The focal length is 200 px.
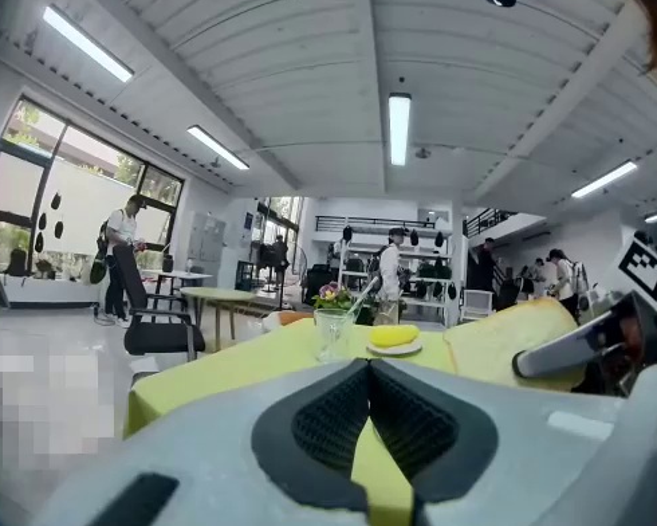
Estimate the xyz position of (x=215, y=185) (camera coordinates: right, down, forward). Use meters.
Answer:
(-2.494, -1.635, 4.102)

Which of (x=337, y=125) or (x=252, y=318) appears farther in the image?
(x=252, y=318)

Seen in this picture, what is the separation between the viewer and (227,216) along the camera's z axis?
464.4 cm

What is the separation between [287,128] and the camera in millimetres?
2556

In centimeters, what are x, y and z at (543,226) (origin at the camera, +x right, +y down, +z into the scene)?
(524.4, -93.2, 326.9)

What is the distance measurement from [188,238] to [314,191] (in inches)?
105.47

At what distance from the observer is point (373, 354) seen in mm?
408

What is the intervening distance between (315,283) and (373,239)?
137.5 centimetres

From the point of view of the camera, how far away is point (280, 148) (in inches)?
121.26

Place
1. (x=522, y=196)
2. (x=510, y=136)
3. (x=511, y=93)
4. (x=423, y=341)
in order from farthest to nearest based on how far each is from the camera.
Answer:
(x=522, y=196) → (x=510, y=136) → (x=511, y=93) → (x=423, y=341)

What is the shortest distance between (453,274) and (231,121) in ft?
13.989

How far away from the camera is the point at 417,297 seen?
3285 mm

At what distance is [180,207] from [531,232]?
8163mm

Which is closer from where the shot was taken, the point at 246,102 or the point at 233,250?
the point at 246,102

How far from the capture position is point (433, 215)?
420.4cm

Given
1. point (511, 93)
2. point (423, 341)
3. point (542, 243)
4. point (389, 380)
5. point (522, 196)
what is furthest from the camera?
point (542, 243)

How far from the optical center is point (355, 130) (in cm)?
240.8

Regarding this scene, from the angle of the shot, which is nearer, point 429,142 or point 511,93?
point 511,93

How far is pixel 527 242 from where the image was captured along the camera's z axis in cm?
378.6

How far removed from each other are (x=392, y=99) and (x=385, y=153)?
125.2 cm

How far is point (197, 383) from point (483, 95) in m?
2.746

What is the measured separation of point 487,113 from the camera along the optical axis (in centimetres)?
150.8

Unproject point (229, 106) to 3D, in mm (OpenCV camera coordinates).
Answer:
(-1343, -1969, 2167)
